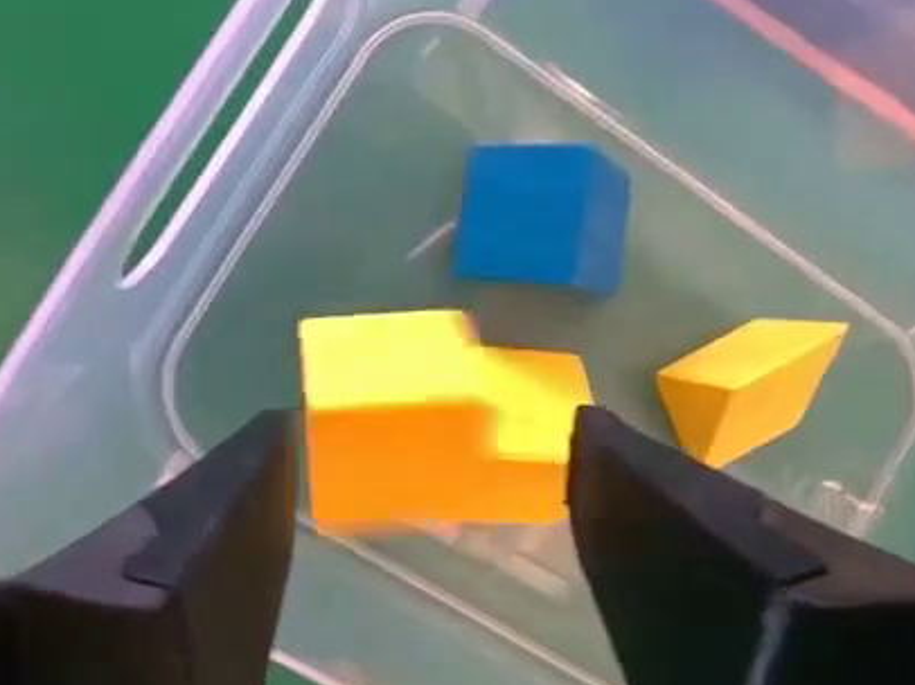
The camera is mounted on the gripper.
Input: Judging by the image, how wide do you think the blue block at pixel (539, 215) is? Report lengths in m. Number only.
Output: 0.038
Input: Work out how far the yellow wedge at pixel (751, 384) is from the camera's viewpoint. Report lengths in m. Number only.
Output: 0.163
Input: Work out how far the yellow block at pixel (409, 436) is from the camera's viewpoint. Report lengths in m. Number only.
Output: 0.128
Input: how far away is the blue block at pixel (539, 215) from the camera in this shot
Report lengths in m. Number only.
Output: 0.159
